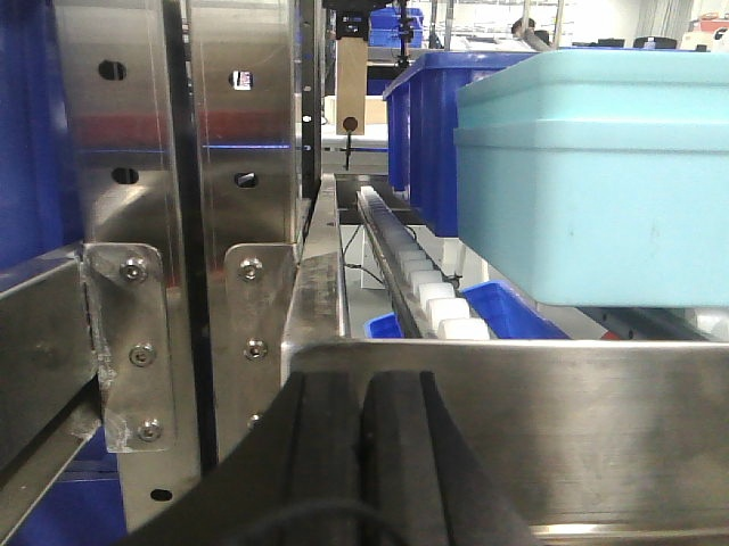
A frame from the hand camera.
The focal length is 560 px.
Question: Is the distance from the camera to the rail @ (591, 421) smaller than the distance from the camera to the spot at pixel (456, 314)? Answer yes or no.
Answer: Yes

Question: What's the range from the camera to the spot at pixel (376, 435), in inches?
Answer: 3.5

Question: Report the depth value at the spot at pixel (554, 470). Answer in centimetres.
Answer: 21.6

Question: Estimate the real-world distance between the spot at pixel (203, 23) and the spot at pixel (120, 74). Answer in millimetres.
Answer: 46

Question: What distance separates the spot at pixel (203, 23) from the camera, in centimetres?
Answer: 26.1

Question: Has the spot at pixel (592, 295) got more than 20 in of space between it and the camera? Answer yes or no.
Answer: No

